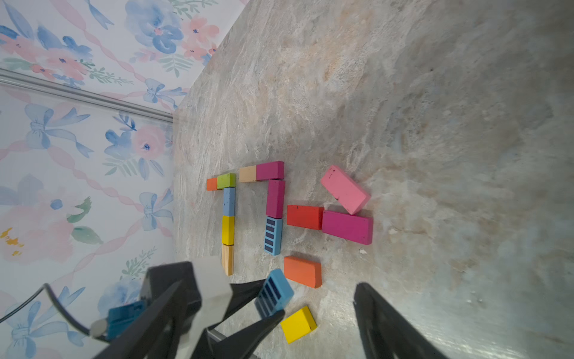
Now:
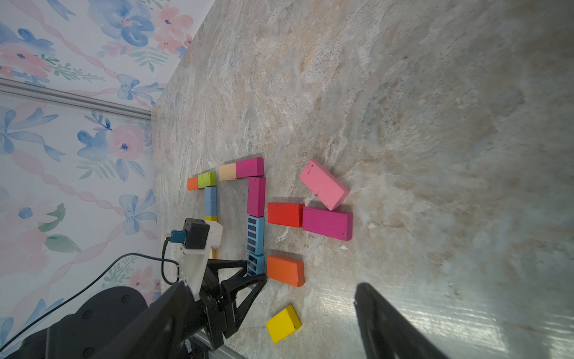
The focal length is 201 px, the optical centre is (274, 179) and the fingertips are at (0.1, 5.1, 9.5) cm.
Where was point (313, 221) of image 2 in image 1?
[332, 224]
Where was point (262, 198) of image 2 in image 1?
[281, 200]
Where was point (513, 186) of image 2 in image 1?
[540, 197]
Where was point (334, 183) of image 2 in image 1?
[356, 188]
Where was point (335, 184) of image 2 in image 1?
[356, 189]
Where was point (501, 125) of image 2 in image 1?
[528, 137]
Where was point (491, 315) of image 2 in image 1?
[515, 325]
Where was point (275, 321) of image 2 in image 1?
[290, 322]
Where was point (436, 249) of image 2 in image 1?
[459, 256]
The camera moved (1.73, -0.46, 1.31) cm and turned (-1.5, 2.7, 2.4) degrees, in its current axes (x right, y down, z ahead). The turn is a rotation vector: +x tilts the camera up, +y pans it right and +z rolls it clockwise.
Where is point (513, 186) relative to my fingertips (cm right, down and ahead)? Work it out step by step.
In image 1: (540, 197)
Lens distortion: small
Corrected for the turn = (540, 197) rotated by (1.5, -2.7, -2.4) degrees = (516, 181)
Shift in y = 181 - 186 = -5 px, too small to triangulate
Depth ≈ 15.2 cm
Right of the camera = (x - centre x) · depth / focal length = (513 - 274) · 15.2 / 201 = 18.1 cm
Down from the camera = (y - centre y) · depth / focal length = (186 - 179) · 15.2 / 201 = 0.5 cm
From the fingertips = (right, down, depth) - fingertips = (18.1, 0.5, 15.2) - (0.1, 5.1, 9.5) = (18.0, -4.6, 5.7) cm
Between the fingers? no
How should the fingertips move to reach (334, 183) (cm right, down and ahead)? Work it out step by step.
In image 1: (356, 188)
Lens distortion: small
Corrected for the turn = (356, 188) rotated by (1.5, -2.7, -2.4) degrees = (345, 179)
Shift in x = 345 - 334 = 11 px
Pixels from centre = 345 - 274 = 71 px
Depth = (focal length · move right - pixels from centre · move ahead) / shift = (201 · 1.73 - 71 · 1.31) / 11 = (347.73 - 93.01) / 11 = 254.72 / 11 = 23.2 cm
Right of the camera = (x - centre x) · depth / focal length = (334 - 274) · 23.2 / 201 = 6.9 cm
Down from the camera = (y - centre y) · depth / focal length = (183 - 179) · 23.2 / 201 = 0.5 cm
From the fingertips = (right, down, depth) - fingertips = (6.9, 0.5, 23.2) - (0.1, 5.1, 9.5) = (6.8, -4.6, 13.7) cm
Between the fingers? no
